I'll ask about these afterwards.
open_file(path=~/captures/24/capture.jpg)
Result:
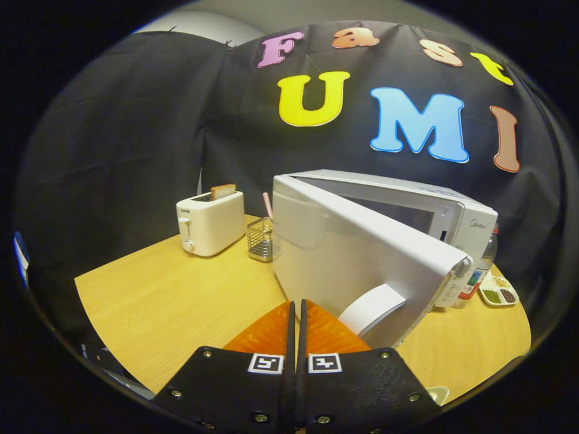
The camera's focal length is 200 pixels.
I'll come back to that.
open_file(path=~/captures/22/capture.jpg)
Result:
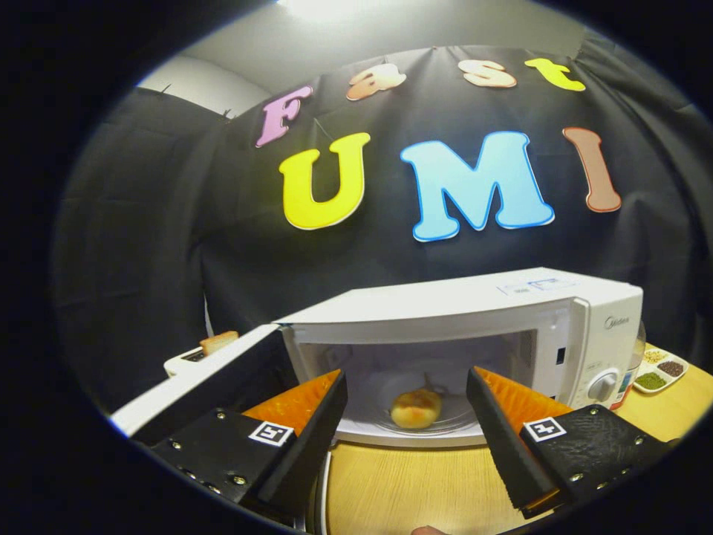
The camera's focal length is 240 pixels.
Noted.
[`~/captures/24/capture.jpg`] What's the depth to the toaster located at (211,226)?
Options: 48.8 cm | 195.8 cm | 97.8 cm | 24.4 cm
48.8 cm
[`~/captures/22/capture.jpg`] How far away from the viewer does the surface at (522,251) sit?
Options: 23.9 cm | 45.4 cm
45.4 cm
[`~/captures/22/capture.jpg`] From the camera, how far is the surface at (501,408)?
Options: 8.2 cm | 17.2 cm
8.2 cm
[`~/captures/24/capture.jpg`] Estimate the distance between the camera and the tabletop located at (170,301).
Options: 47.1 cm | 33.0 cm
33.0 cm
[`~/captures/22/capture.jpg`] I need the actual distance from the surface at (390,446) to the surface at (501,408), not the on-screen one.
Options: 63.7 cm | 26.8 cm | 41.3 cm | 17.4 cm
26.8 cm
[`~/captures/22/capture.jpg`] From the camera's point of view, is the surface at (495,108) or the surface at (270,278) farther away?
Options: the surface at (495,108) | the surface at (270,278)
the surface at (270,278)
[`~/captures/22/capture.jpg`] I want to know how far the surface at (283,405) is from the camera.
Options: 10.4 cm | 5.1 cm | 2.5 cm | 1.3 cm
10.4 cm
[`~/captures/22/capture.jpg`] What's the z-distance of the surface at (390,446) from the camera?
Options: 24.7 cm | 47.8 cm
24.7 cm
